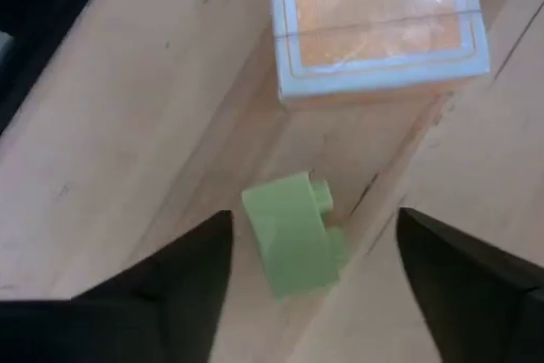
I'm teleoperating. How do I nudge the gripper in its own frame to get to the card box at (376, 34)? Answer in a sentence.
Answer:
Using the gripper's own axes, the move from the fingertips to the card box at (376, 34) is 1.7 centimeters to the right, 5.7 centimeters up and 2.2 centimeters forward.
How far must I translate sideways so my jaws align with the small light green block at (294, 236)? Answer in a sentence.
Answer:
To be in line with the small light green block at (294, 236), the fingertips should slide 0.9 centimeters to the left.
